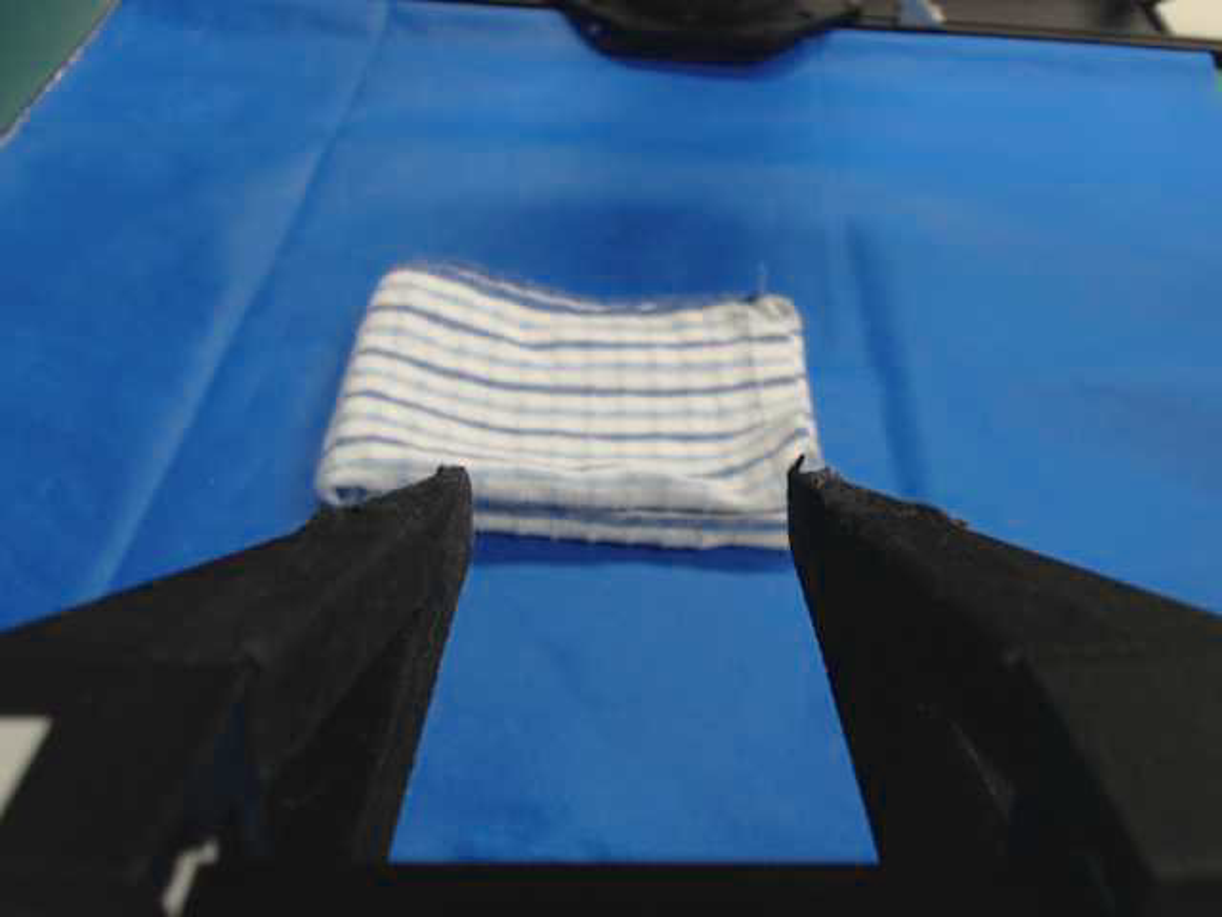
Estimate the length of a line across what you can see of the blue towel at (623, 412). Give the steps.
True span: about 18.1 cm
Edges: (339, 389), (813, 429)
Span in the image = sqrt((813 - 339)^2 + (429 - 389)^2) = 476 px
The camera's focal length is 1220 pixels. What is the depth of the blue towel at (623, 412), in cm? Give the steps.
Distance from the camera = focal length * true span / span in the image = 1220 * 18.1 / 476 = 46.4 cm
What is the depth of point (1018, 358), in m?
0.537
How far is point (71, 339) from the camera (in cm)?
52.5
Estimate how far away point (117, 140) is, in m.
0.655
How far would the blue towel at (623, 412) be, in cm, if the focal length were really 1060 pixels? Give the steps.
Distance from the camera = focal length * true span / span in the image = 1060 * 18.1 / 476 = 40.3 cm
